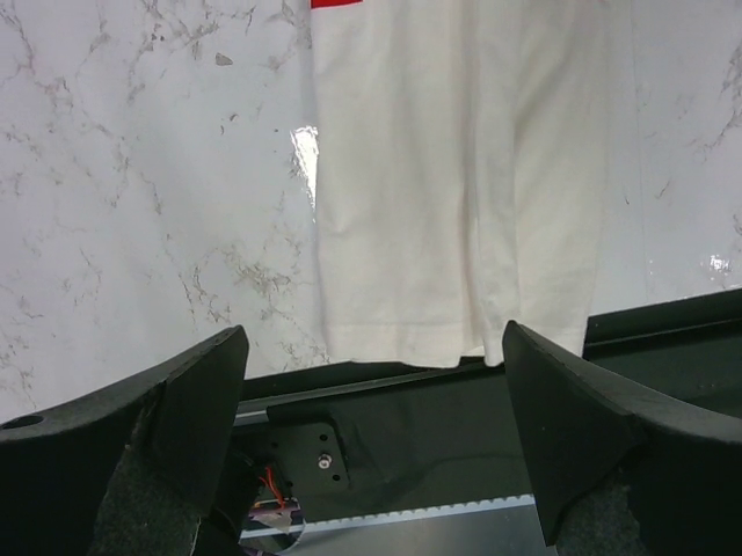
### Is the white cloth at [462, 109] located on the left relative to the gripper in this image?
no

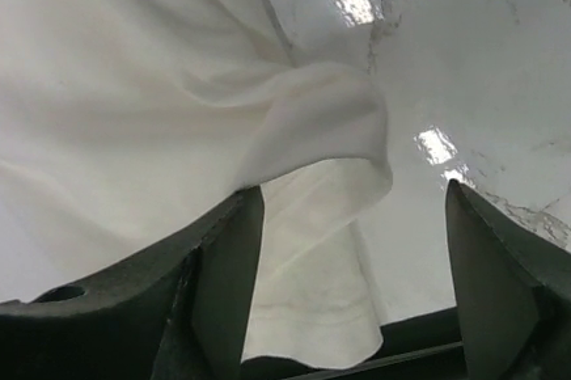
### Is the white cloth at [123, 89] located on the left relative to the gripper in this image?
yes

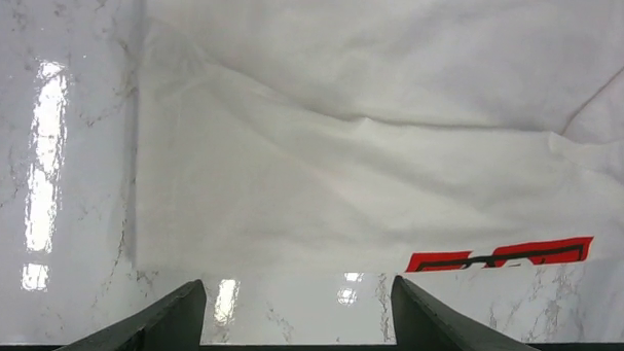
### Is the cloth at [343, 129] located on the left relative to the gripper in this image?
no

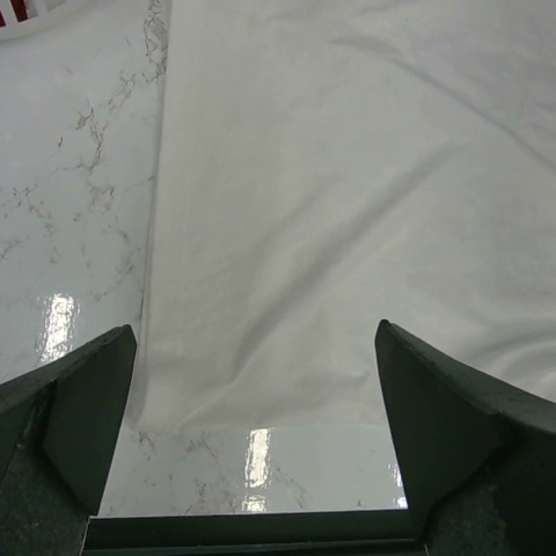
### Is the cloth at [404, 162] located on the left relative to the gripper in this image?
no

